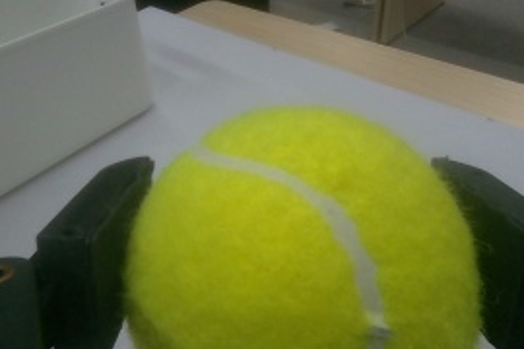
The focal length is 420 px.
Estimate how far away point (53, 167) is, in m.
0.30
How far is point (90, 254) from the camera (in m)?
0.07
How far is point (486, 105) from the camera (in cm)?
35.0
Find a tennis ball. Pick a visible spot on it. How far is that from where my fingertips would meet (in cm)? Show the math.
Where the fingertips would meet: at (284, 179), depth ≈ 11.2 cm
Tennis ball: at (301, 274), depth ≈ 6.3 cm
Ahead = object depth - fingertip depth = 6.3 - 11.2 = -4.9 cm
Right of the fingertips ≈ -0.1 cm
Down from the fingertips ≈ 1.1 cm
Distance = sqrt(ahead^2 + right^2 + down^2) = sqrt((-4.9)^2 + (-0.1)^2 + 1.1^2) = 5.0 cm
